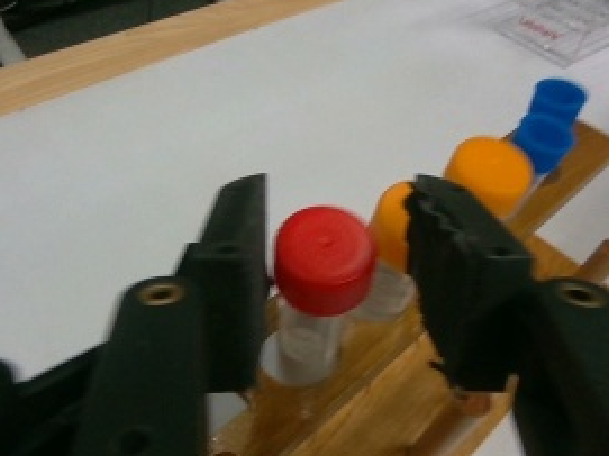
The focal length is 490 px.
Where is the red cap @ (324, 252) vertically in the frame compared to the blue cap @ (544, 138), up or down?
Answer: down
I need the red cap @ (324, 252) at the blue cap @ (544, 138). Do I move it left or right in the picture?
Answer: right
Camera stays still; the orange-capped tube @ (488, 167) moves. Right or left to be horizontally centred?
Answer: left
